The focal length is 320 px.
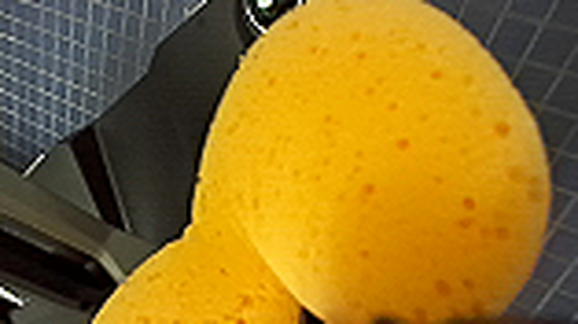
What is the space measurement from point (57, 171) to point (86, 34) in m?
0.431

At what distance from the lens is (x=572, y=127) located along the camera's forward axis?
46.2 centimetres

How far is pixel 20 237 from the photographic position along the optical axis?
265 mm

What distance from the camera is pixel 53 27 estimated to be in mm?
777

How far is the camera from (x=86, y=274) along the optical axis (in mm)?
289

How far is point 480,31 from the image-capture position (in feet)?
1.552

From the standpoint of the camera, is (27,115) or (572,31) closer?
(572,31)

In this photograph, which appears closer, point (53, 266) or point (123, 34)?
point (53, 266)

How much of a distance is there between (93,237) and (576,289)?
0.686m

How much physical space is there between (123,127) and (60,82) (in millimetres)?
525

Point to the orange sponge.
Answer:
[377, 167]

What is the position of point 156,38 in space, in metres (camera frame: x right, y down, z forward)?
(-0.276, -0.257, 0.667)

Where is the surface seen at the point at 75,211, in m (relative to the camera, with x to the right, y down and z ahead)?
(-0.200, 0.047, 0.294)

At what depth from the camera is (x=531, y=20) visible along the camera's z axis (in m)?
0.450

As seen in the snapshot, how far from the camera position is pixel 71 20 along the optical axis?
74.7 cm

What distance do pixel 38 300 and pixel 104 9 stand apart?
0.663 m

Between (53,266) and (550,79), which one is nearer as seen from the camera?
(53,266)

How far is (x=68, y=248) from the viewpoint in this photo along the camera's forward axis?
0.282 metres
